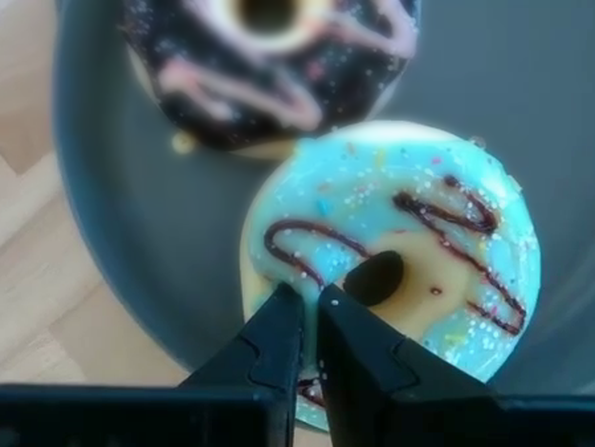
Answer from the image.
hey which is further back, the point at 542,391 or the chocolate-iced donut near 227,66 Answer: The point at 542,391
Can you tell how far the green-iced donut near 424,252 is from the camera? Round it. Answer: Around 11 centimetres
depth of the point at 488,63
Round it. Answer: Around 14 centimetres
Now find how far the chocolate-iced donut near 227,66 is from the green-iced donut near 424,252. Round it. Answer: Around 7 centimetres
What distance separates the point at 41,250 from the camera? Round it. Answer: Around 13 centimetres
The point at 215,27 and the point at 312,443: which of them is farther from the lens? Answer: The point at 312,443
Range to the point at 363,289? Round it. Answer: Around 13 centimetres
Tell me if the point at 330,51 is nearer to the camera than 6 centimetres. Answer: Nope
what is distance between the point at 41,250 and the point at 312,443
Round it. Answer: Around 11 centimetres
